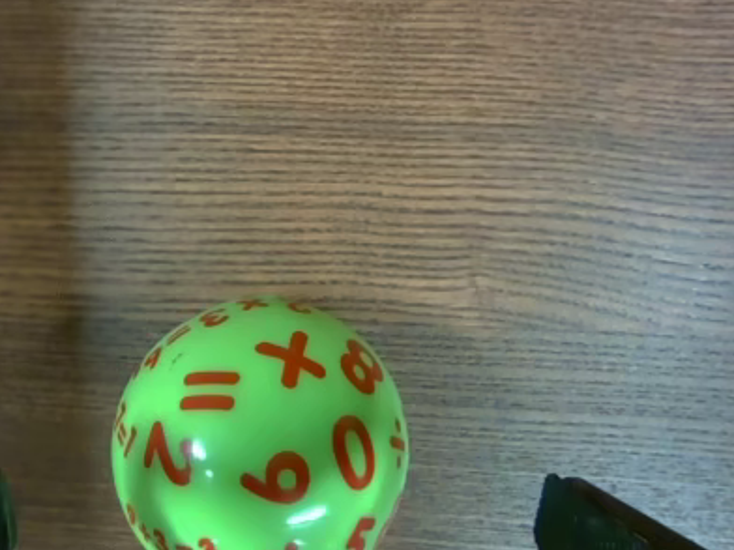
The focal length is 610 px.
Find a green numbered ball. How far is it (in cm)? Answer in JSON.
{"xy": [261, 429], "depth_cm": 10.4}
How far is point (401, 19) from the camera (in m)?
0.159
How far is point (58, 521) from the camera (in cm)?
18.0
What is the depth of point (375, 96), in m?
0.162
